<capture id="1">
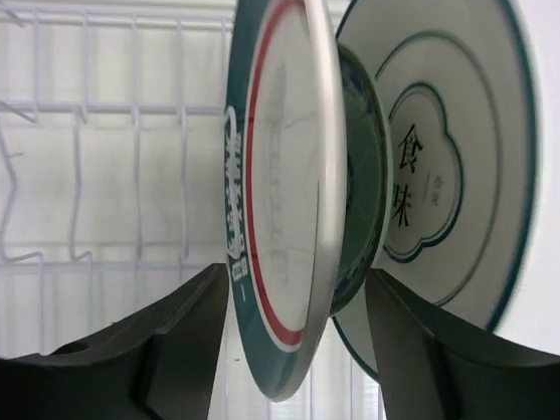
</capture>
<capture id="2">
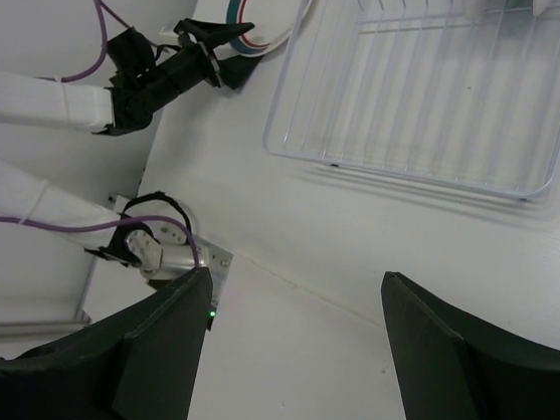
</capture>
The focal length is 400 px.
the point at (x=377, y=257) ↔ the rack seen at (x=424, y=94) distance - 20.8 centimeters.
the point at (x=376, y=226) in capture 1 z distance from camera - 17.0 centimeters.
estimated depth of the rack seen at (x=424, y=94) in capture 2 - 47.6 centimeters.
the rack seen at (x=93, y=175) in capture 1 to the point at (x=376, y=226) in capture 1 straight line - 22.0 centimeters.
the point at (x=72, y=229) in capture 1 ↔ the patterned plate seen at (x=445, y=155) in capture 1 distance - 25.9 centimeters.
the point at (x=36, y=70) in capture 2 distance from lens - 76.7 centimeters.
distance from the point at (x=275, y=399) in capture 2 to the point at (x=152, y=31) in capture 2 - 79.9 centimeters.
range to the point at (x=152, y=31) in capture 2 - 89.7 centimeters.
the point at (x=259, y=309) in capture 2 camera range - 57.5 centimeters.
